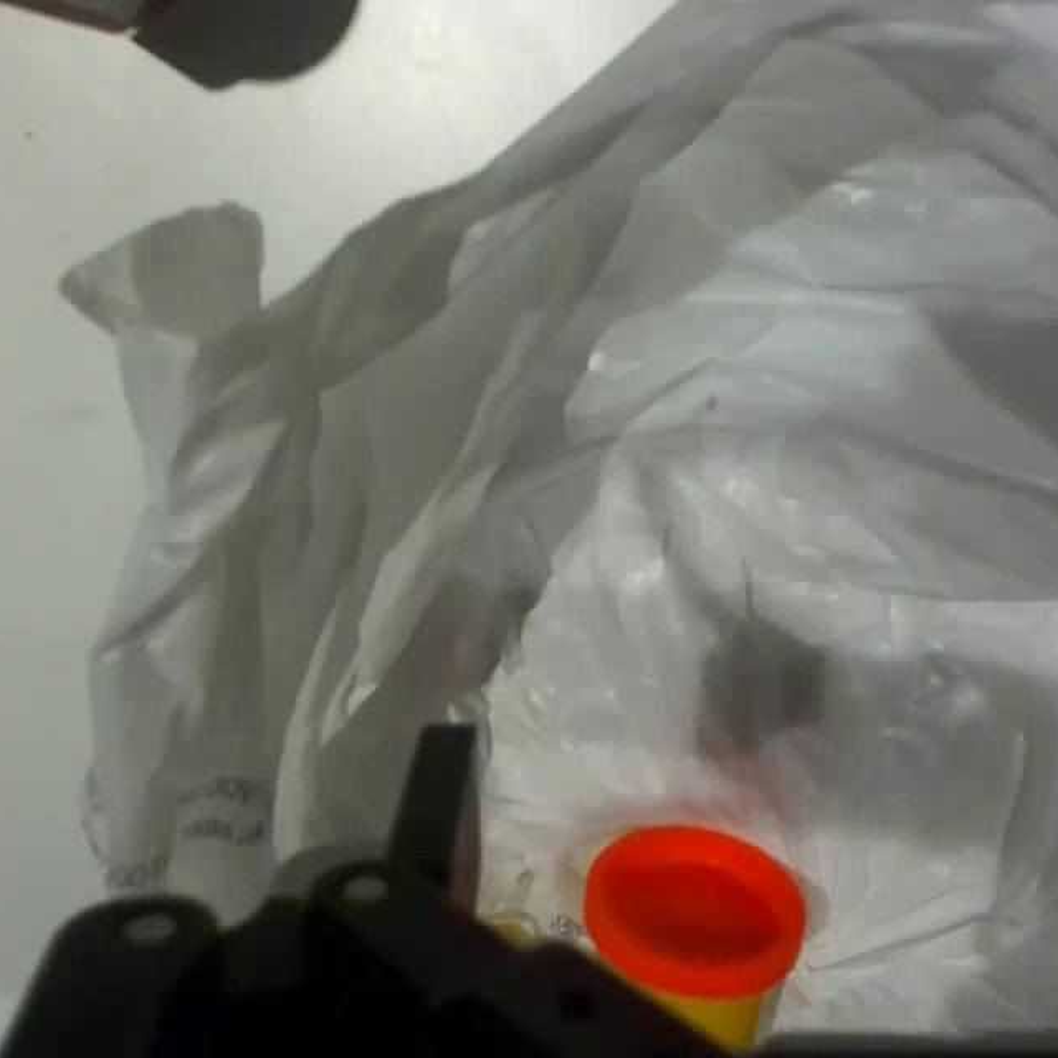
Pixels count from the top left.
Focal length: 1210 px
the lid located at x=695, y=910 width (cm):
5.1
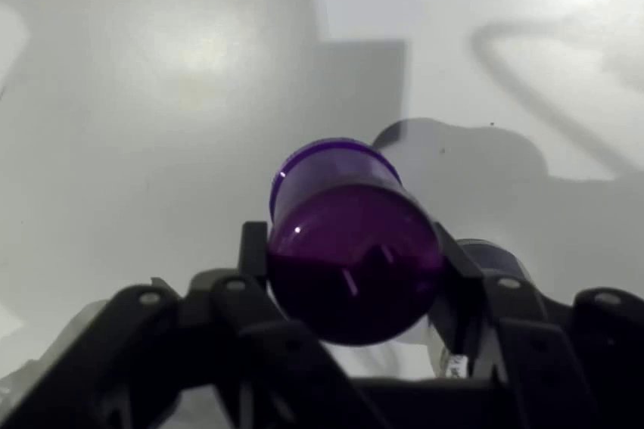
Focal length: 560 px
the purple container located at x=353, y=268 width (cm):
4.2
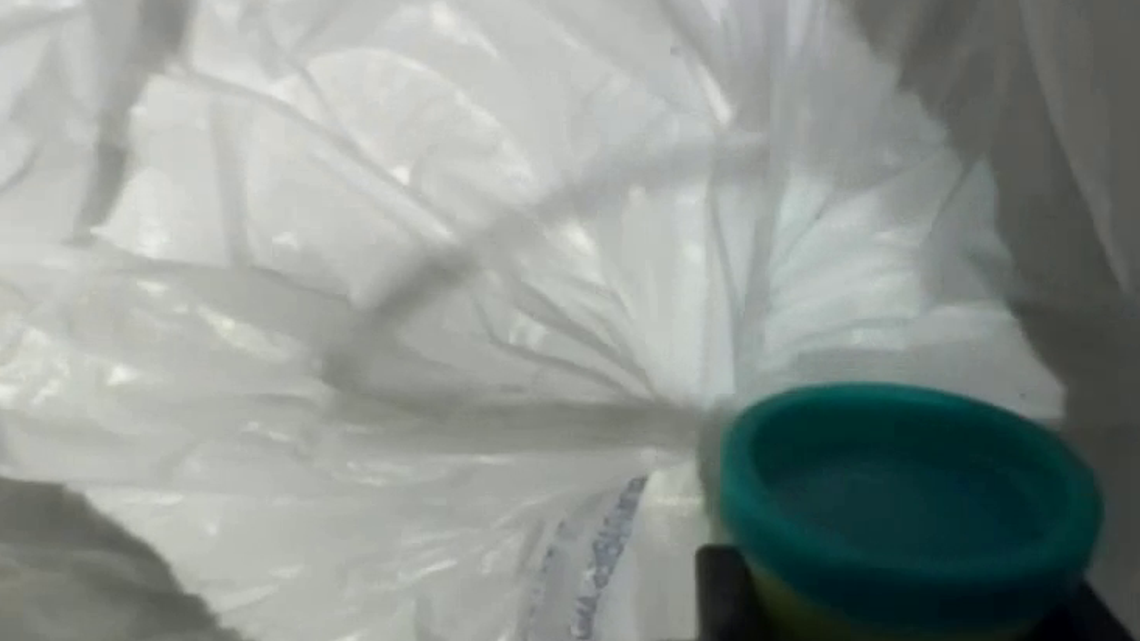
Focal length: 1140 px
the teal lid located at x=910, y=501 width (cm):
4.8
